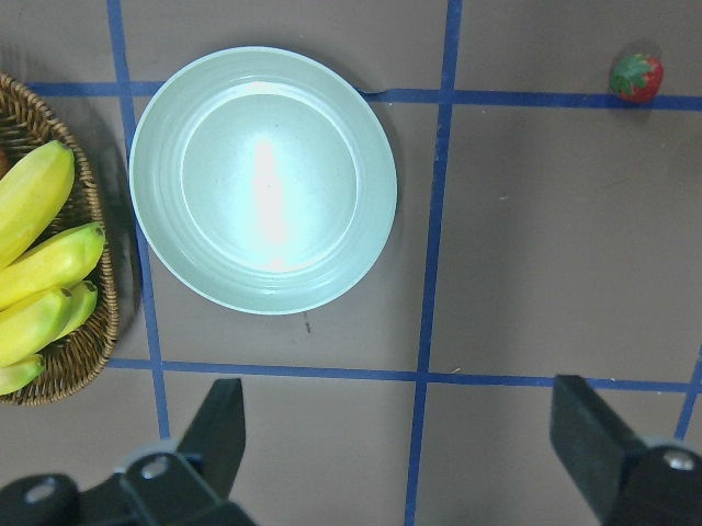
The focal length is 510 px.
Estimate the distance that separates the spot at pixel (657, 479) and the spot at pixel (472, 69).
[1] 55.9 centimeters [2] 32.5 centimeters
2
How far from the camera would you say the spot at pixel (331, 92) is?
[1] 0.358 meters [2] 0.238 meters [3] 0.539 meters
1
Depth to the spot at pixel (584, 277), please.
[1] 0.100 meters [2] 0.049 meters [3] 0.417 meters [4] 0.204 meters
3
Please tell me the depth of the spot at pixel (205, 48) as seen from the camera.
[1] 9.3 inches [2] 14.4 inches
2
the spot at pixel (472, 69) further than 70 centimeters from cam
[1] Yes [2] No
2
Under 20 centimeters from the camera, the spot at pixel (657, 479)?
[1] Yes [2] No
1
